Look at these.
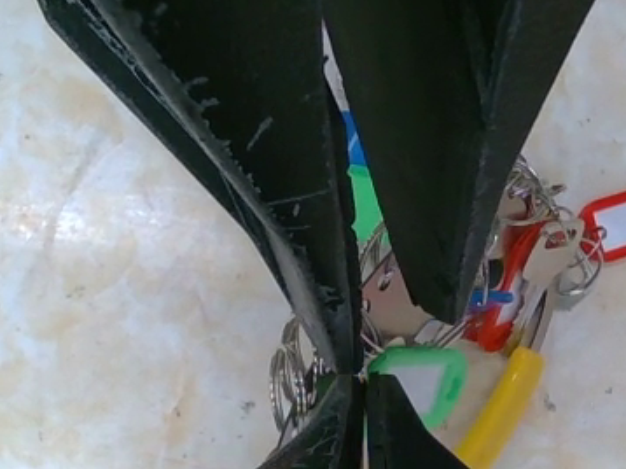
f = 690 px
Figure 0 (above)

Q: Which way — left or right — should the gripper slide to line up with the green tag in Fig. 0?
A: Right
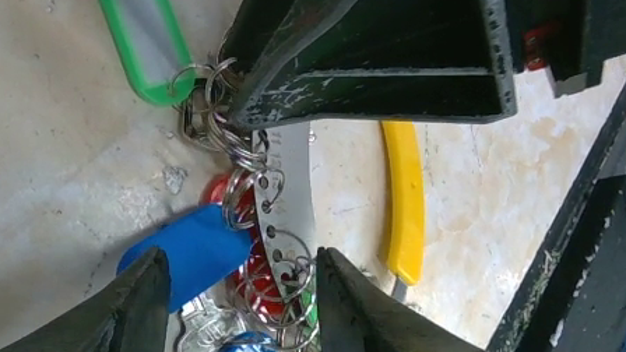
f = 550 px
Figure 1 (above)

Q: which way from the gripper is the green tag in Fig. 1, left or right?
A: Left
